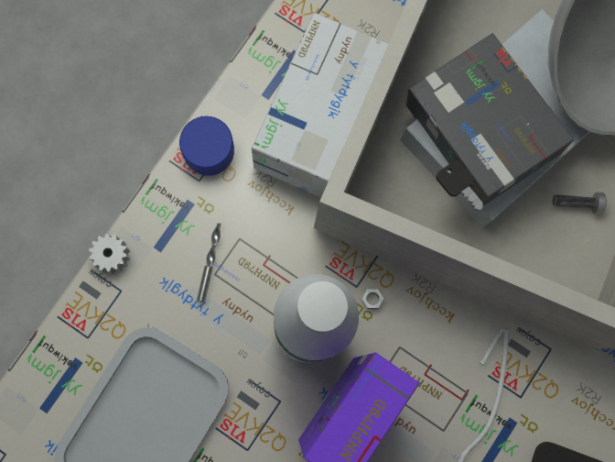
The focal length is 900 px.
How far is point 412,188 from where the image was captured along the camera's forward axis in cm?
78.4

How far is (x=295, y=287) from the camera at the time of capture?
0.615 m

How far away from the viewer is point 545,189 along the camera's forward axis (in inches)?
31.00

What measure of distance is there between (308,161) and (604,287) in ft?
0.907

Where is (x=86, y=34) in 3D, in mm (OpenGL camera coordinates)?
(-414, 368, -1662)

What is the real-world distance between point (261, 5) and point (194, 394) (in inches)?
42.80

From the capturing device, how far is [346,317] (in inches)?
23.56

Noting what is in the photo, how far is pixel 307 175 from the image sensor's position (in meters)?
0.724

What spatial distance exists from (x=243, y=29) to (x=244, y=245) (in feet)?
3.219

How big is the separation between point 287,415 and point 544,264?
0.255 meters

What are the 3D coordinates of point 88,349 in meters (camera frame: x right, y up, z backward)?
(-0.186, -0.101, -0.755)

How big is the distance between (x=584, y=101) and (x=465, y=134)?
11.5cm

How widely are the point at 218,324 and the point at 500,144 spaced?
27.6cm

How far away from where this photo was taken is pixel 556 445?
29.43 inches

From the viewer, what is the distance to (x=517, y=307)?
73.5 cm

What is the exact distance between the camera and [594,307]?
0.654m

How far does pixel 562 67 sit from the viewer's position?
73.0cm

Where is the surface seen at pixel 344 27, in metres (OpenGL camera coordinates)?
(0.030, 0.166, -0.733)
